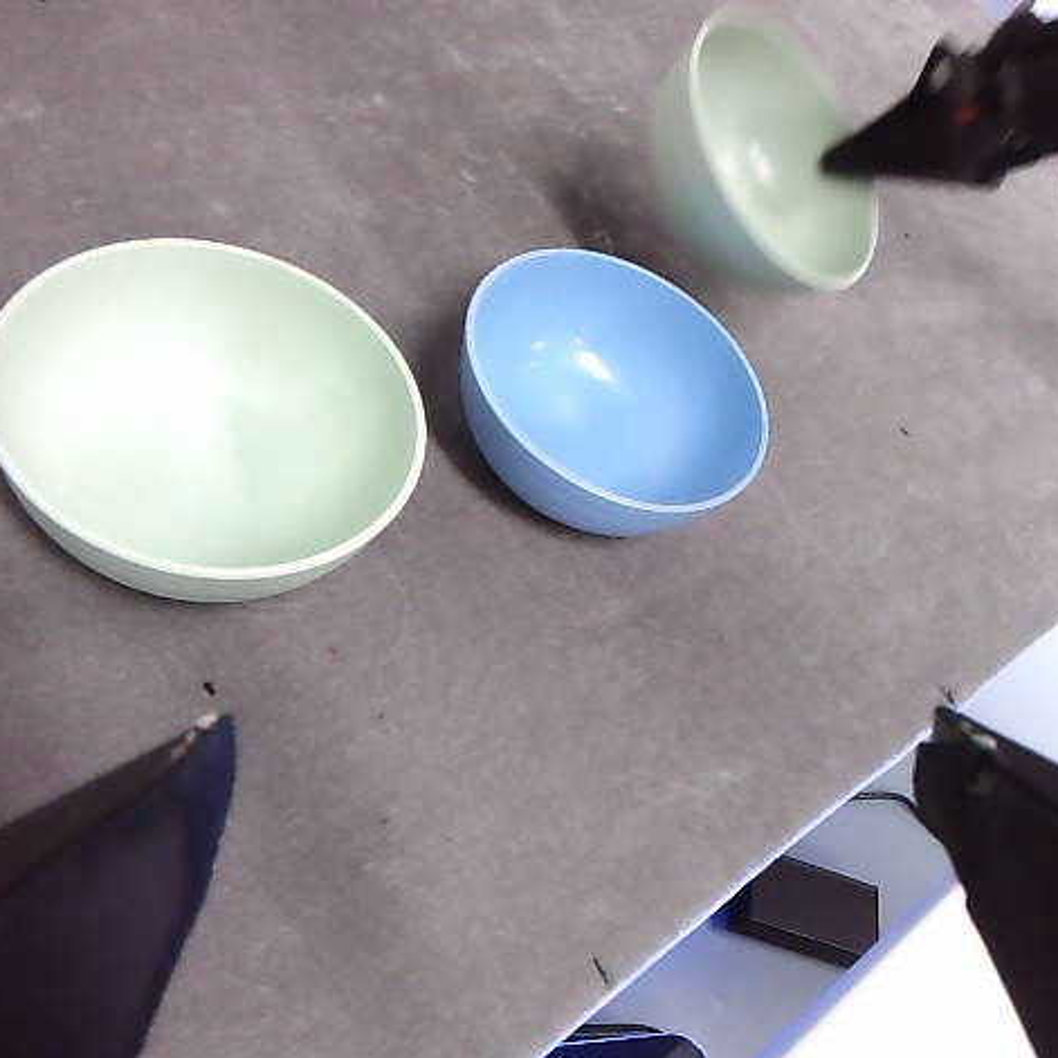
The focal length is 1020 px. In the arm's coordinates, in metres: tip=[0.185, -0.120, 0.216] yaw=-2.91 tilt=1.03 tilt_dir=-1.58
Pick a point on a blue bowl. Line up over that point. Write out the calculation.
Blue bowl: pixel (614, 398)
Where the gripper would land: (312, 1044)
Offset right in the picture: about 0.095 m
Offset up in the picture: about 0.277 m
Picture right, in the arm's axes = (cos(yaw), sin(yaw)) = (cos(-2.91), sin(-2.91)) = (-0.973, -0.230)
Picture up, in the arm's axes = (-sin(yaw), cos(yaw)) = (0.230, -0.973)
Move = offset right * picture right + offset up * picture up = 0.095 * (-0.973, -0.230) + 0.277 * (0.230, -0.973) = (-0.029, -0.291) m
Target = tip + move = (0.185, -0.120) + (-0.029, -0.291) = (0.156, -0.411) m
Distance to move = sqrt((-0.029)^2 + (-0.291)^2) = 0.292 m
Lined up to begin with (within 0.02 m)? 0.292 >= 0.02, so no
